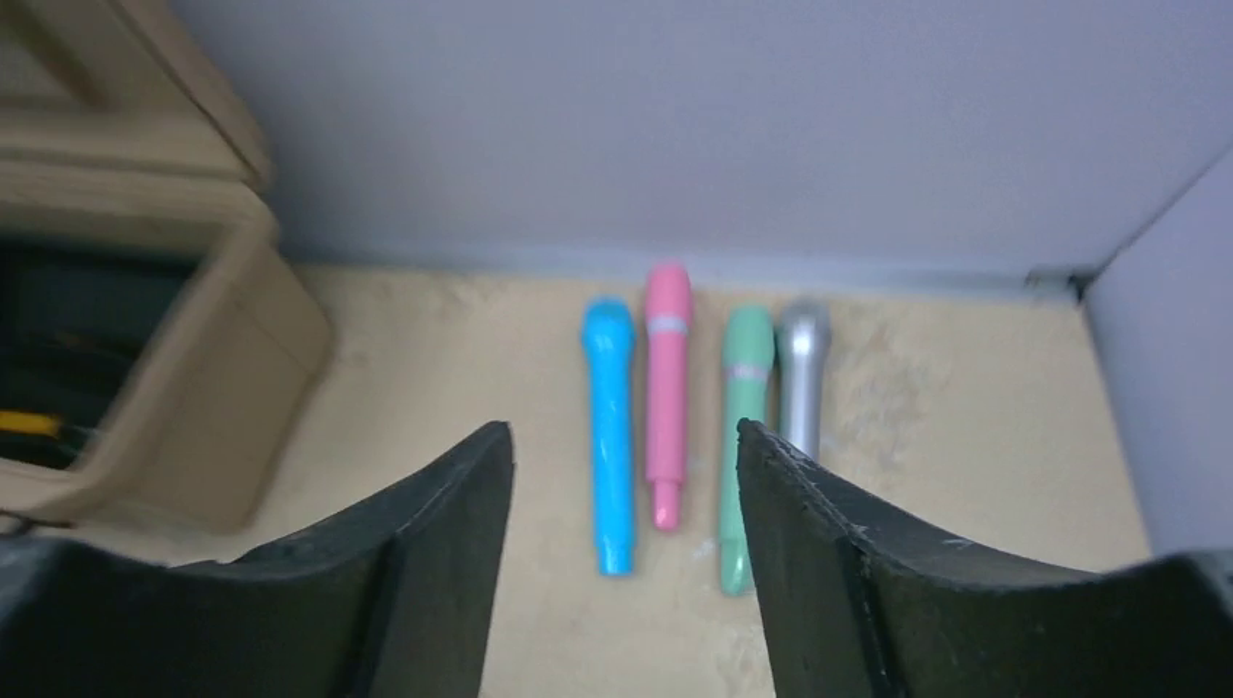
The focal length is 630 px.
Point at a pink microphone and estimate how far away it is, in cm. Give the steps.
Location: (669, 301)
Edges: (668, 263), (668, 530)
Size in pixels = 530 − 263 = 267 px
Actual size ≈ 23.3 cm
Depth = focal length × actual size / size in pixels = 630 × 23.3 / 267 = 55.0 cm
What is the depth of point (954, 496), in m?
0.488
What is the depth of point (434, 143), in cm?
51.9
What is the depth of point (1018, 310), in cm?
56.7
